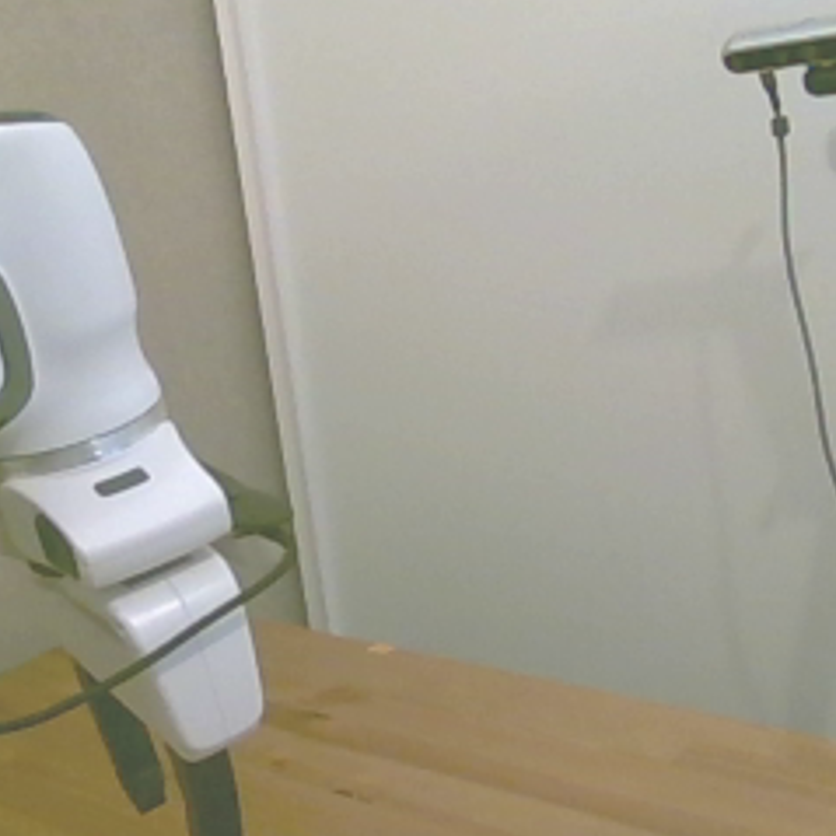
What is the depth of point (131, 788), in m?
0.695
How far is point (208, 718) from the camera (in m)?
0.545
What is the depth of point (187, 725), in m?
0.542
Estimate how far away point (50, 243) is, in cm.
53.3
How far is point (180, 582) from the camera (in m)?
0.539
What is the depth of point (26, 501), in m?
0.554
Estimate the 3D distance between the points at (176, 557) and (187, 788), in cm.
11.6
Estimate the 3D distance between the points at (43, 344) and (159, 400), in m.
0.065
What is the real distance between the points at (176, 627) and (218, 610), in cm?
1.9
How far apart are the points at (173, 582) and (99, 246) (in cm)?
13.7
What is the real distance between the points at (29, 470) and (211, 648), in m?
0.104
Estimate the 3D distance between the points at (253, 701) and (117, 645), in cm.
6.9
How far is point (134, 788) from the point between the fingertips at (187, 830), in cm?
4.2
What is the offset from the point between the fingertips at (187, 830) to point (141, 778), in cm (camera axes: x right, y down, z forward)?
-2.7, -1.9, 2.7
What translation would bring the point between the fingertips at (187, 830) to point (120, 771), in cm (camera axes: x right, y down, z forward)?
-3.6, -2.4, 2.0
